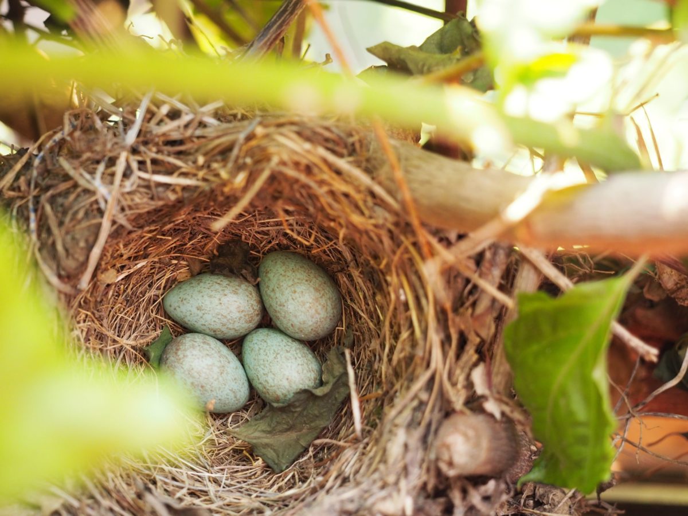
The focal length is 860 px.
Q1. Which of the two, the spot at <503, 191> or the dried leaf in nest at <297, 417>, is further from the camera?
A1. The dried leaf in nest at <297, 417> is further away.

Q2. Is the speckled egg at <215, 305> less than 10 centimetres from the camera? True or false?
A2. False

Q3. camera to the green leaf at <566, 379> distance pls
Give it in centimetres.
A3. Somewhere near 18.5 centimetres.

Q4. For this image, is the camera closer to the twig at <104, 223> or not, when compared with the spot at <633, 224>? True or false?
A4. False

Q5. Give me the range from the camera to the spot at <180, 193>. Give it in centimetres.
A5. 21.1 centimetres from the camera.

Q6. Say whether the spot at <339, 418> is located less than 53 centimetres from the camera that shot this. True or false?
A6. True

